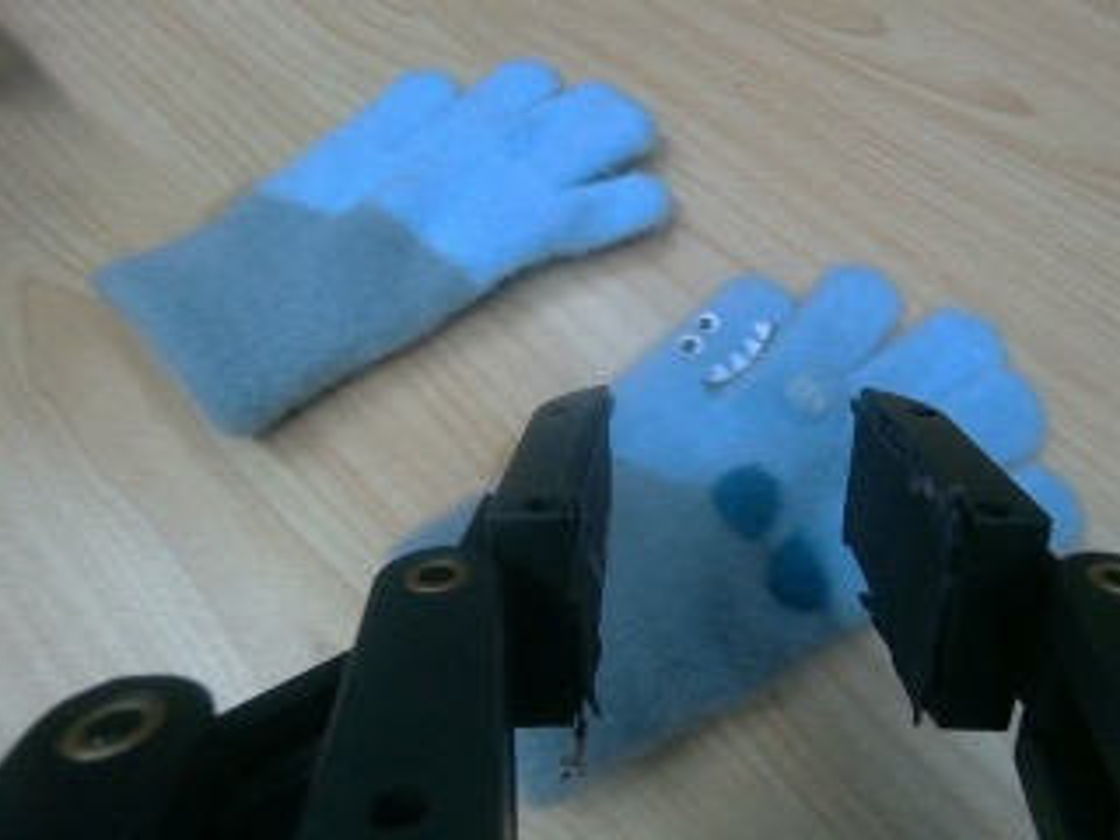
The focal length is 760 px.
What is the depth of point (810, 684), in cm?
14.0
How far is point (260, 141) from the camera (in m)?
0.210
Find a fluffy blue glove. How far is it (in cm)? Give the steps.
Pixel: (470, 183)
Edge pixels: (150, 348), (628, 99)
Span in pixels = sqrt((628 - 150)^2 + (348 - 99)^2) = 539 px
Real span ≈ 12.7 cm
Depth = focal length * real span / span in pixels = 760 * 12.7 / 539 = 17.9 cm
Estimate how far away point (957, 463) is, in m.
0.081
